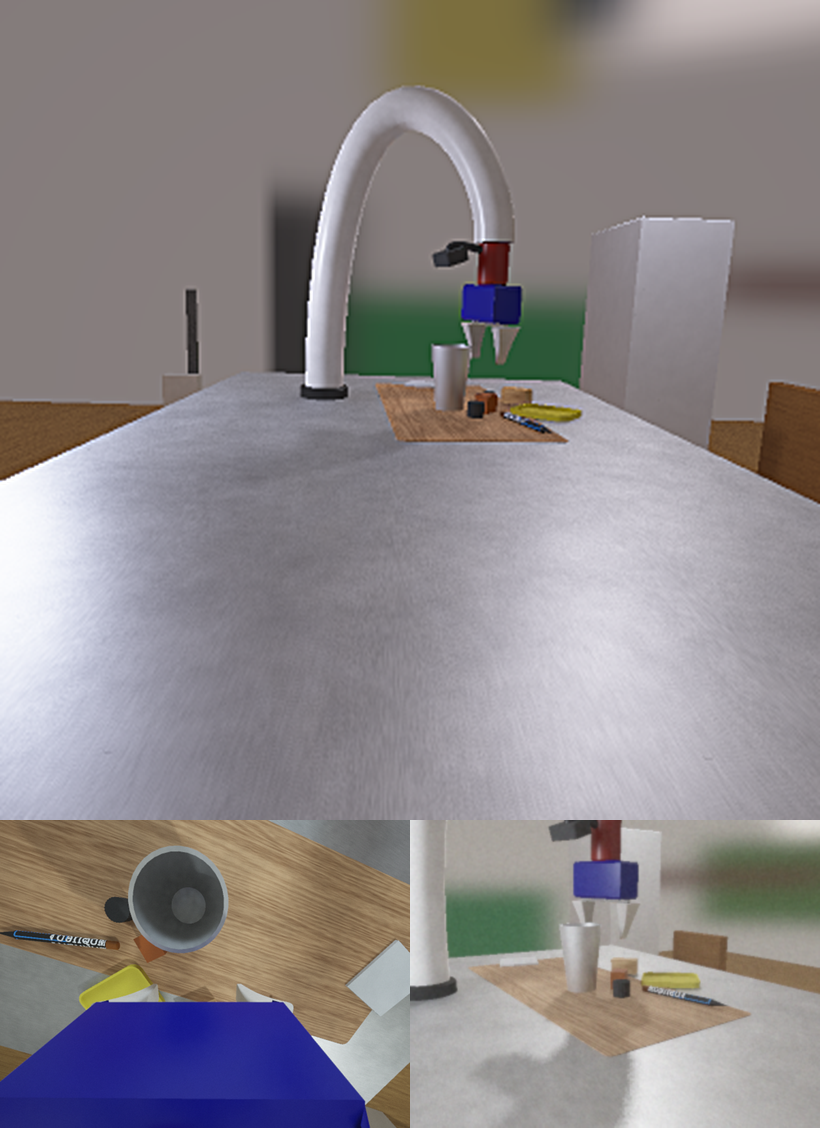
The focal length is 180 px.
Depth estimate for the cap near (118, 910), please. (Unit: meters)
approximately 0.204 metres
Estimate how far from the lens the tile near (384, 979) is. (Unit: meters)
approximately 0.262 metres
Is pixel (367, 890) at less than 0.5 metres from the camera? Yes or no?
yes
